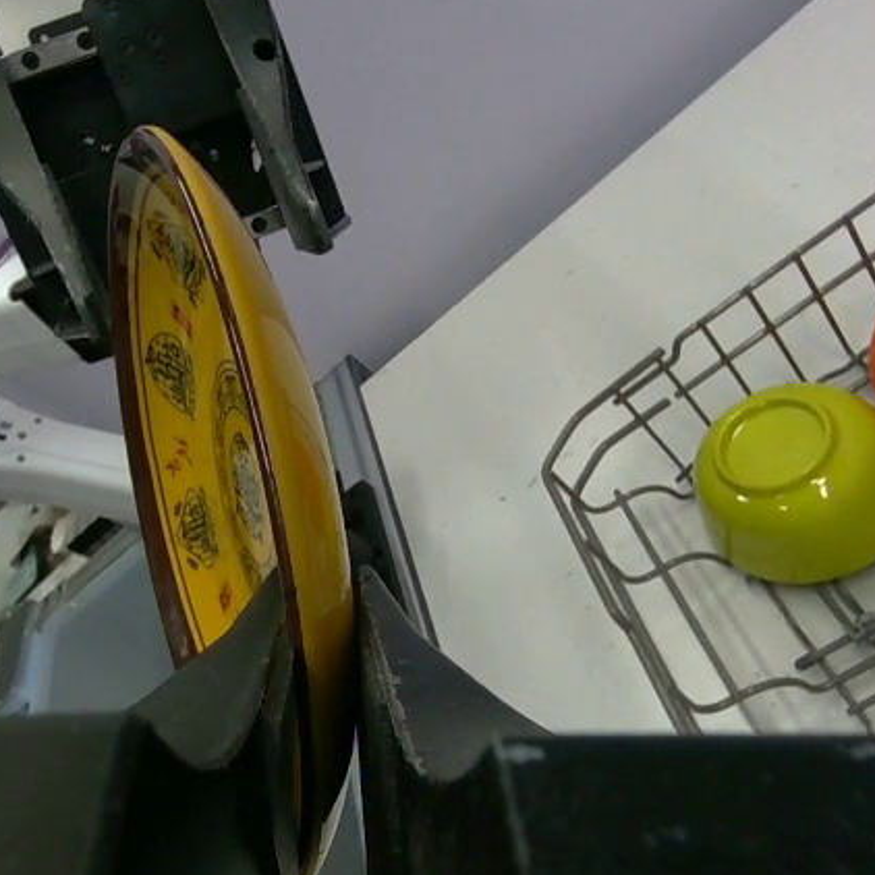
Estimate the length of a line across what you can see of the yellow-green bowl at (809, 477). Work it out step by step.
Physical size ≈ 10.2 cm
Edge pixels: (779, 385), (842, 574)
Apparent size = √((842 − 779)² + (574 − 385)²) = 199 px
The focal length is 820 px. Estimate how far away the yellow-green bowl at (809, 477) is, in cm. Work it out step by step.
Depth = focal length × physical size / apparent size = 820 × 10.2 / 199 = 42.0 cm
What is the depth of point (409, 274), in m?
0.837
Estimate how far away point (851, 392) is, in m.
0.420
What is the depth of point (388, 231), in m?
0.804
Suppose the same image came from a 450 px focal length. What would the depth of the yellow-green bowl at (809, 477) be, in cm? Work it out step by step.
Depth = focal length × physical size / apparent size = 450 × 10.2 / 199 = 23.1 cm
